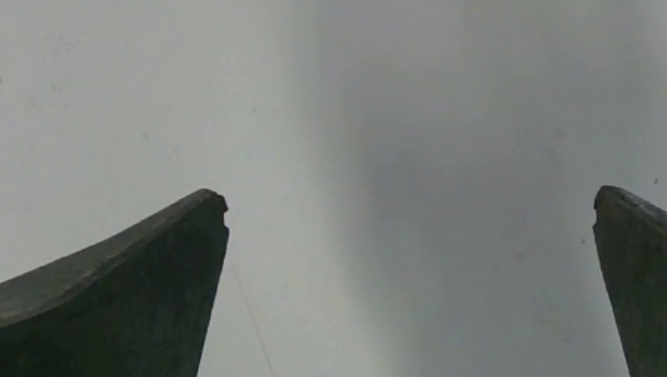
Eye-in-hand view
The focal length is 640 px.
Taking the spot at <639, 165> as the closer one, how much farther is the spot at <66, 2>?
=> Just about 17.3cm.
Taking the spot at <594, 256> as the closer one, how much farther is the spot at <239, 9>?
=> Just about 8.8cm.
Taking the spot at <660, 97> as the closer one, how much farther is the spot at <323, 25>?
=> Just about 7.9cm.
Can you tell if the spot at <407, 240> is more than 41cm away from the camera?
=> Nope
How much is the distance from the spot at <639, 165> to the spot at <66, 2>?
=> That's roughly 34.3cm.
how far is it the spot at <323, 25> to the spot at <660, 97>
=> ~15.5cm
